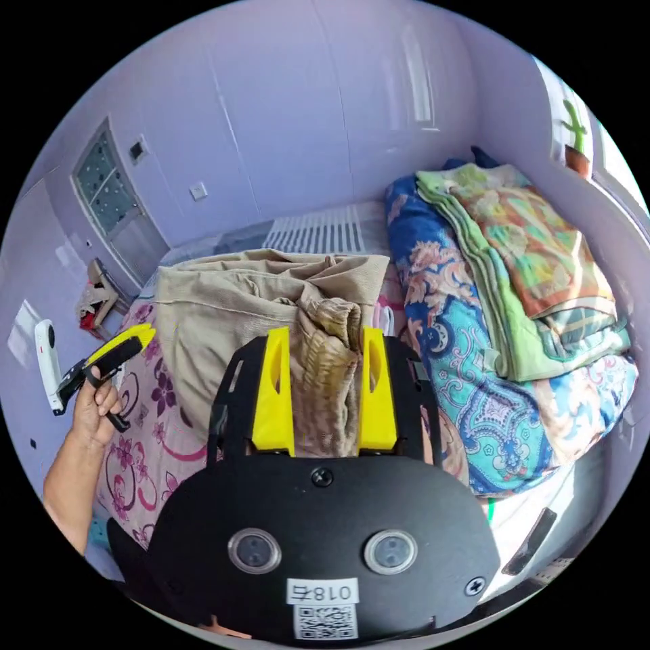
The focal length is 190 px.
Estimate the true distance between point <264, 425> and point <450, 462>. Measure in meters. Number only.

0.253

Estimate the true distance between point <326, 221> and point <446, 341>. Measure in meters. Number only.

0.716

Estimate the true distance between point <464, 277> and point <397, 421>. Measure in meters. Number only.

0.348

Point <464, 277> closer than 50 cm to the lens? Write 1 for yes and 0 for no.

1

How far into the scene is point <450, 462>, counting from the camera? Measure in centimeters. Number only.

18.0

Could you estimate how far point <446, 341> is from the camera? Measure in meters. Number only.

0.256

